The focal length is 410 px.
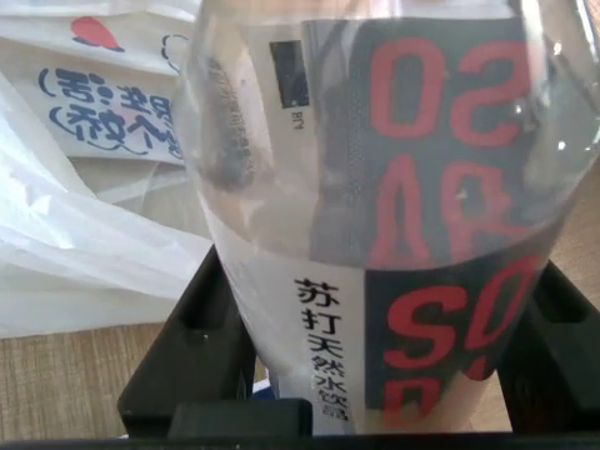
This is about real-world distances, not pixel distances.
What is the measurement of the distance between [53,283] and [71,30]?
164mm

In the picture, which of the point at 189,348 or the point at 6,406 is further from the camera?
the point at 6,406

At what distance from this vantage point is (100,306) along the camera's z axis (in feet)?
0.520

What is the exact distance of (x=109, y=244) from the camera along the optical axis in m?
0.122

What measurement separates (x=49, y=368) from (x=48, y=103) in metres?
0.142

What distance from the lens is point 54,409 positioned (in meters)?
0.158

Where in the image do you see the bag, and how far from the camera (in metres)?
[41,238], 0.117 metres

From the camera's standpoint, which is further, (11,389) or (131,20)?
(131,20)

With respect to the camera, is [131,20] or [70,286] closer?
[70,286]

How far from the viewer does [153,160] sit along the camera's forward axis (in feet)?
0.813

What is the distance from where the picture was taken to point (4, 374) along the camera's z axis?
15.3 cm

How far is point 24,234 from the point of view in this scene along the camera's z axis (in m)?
0.116

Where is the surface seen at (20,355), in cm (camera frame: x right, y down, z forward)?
(-10.4, 4.9, 15.8)

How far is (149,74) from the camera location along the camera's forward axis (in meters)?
0.268

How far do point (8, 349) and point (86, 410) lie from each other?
37 millimetres

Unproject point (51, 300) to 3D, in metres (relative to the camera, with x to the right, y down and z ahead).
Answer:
(-0.084, 0.026, 0.142)

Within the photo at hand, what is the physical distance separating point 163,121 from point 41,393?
17.4 cm

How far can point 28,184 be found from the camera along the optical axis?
0.357 feet
